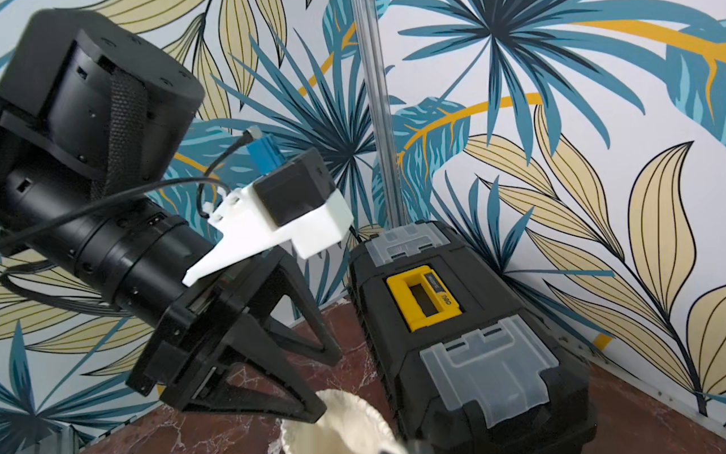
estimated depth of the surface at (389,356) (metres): 0.466
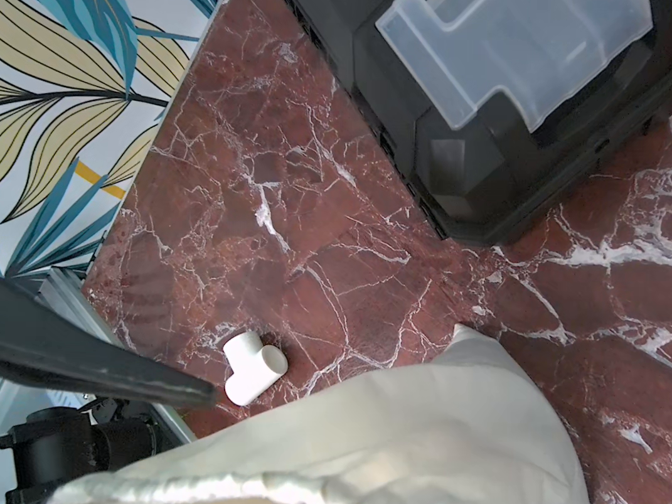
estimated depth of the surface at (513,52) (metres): 0.204
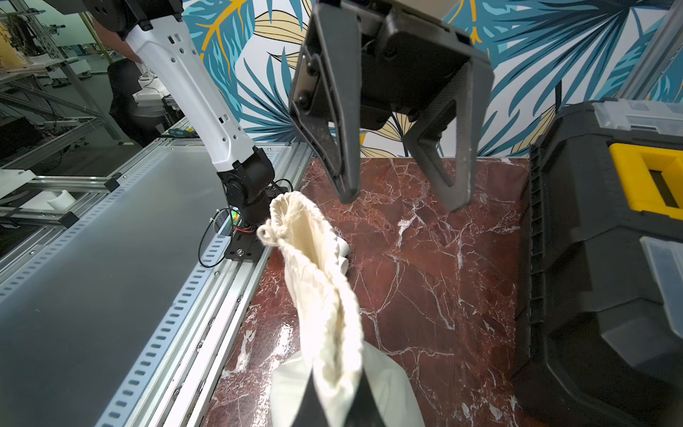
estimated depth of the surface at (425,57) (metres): 0.135
